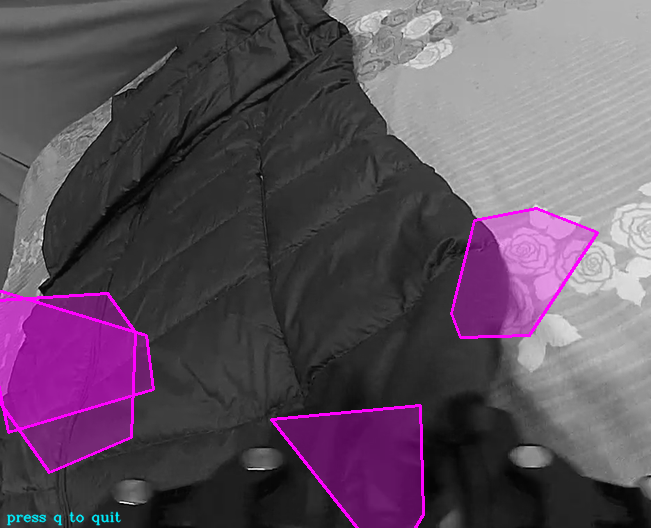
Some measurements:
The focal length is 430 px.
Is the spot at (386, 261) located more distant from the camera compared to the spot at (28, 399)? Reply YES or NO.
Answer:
NO
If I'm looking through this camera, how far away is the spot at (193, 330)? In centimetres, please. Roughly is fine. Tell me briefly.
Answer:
Roughly 22 cm from the viewpoint.
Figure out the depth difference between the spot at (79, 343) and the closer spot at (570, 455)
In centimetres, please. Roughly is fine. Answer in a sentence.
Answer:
The gap is 21 cm.
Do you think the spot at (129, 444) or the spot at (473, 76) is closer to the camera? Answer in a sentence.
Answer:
That would be the spot at (129, 444).
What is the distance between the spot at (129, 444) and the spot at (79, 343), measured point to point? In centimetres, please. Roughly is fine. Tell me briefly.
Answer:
Estimated: 16 cm.
